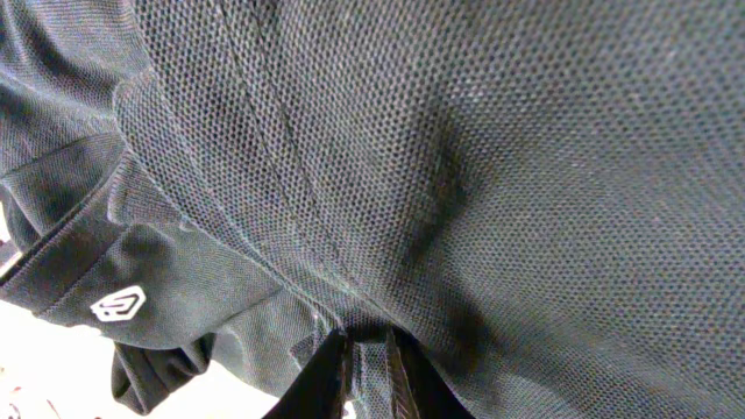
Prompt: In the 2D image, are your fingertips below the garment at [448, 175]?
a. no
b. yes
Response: b. yes

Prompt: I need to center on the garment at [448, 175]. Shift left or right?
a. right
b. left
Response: a. right

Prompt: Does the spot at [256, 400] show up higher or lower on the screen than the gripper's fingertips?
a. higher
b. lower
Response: b. lower

